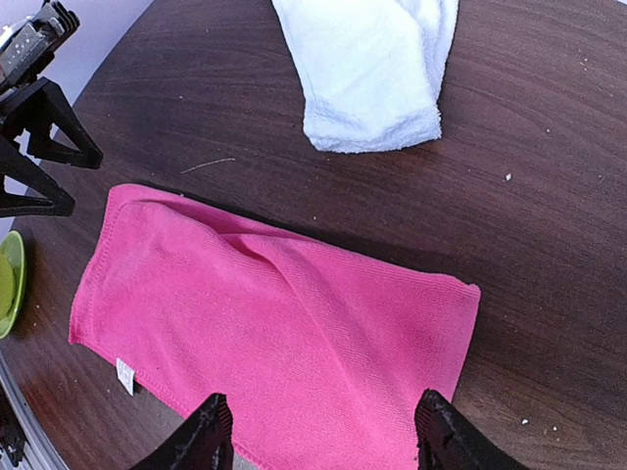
how much further forward from fingertips to the pink towel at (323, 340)
In mm, please.

75mm.

The small white tag within 430mm of the fingers' ends?

Yes.

